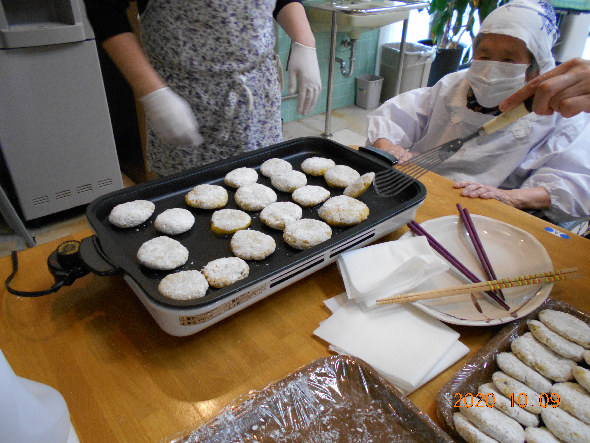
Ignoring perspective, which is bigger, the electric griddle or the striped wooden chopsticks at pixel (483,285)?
The electric griddle.
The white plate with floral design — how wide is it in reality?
7.9 inches.
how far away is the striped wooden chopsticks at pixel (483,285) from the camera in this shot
23.2 inches.
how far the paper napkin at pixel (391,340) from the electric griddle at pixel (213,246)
10.9 inches.
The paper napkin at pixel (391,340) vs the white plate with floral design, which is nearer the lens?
The paper napkin.
